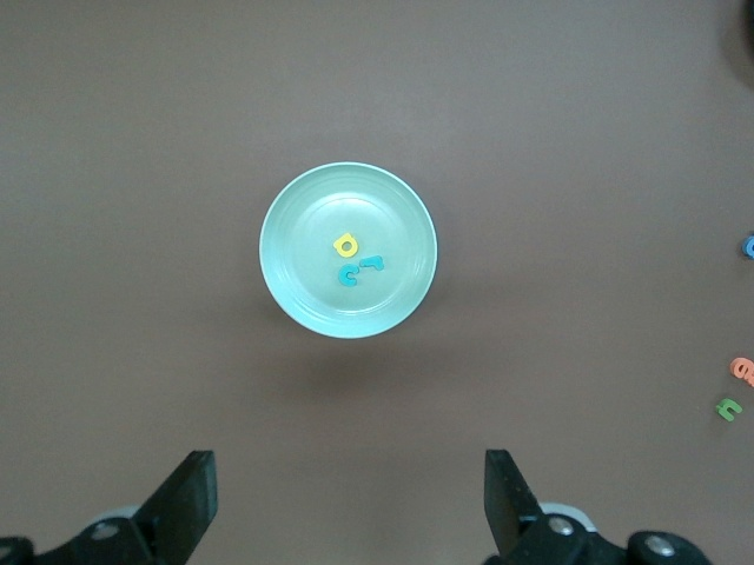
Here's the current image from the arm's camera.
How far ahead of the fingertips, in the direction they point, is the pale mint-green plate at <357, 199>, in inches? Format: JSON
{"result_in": 14.4}

